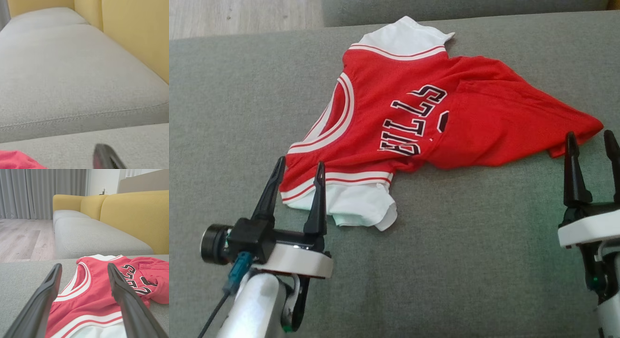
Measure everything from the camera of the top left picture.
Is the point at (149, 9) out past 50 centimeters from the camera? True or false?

True

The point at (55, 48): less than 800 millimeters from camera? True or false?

False

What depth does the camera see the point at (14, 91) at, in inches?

Roughly 25.1 inches.

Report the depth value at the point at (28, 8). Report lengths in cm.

Somewhere near 277.1 centimeters.

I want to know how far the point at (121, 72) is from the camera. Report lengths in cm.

Its depth is about 71.4 centimeters.

